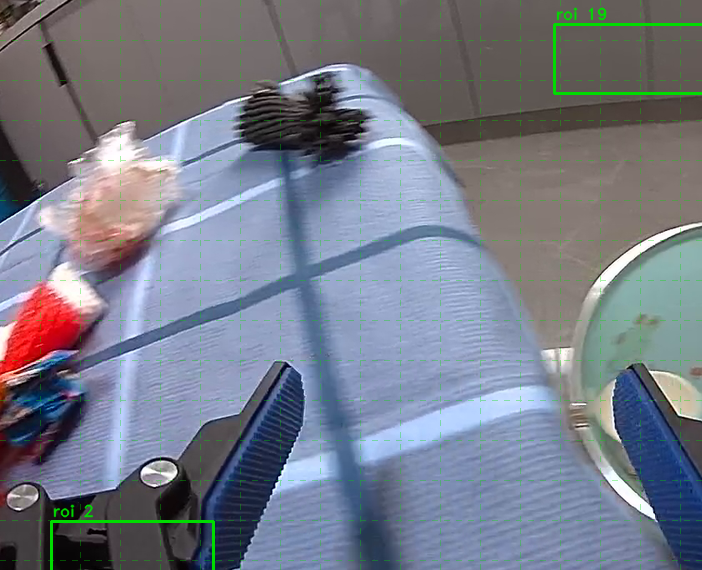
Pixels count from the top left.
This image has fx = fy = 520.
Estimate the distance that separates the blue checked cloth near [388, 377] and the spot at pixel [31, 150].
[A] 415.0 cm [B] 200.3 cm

[B]

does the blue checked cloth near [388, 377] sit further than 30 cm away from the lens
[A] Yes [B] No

[B]

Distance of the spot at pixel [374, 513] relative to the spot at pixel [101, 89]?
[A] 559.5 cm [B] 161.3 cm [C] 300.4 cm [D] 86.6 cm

[B]

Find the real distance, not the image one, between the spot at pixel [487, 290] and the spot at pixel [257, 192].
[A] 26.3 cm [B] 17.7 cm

[B]

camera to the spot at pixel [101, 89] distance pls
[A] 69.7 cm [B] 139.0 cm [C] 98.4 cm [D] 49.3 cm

[B]

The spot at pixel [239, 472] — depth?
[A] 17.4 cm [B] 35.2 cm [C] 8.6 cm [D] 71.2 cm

[C]

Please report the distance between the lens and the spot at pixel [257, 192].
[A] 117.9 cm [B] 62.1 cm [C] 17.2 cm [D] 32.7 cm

[D]

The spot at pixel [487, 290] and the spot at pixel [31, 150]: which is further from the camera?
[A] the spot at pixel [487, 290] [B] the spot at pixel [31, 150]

[B]

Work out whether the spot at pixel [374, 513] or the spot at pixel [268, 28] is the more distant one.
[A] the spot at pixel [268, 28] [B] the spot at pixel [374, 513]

[A]

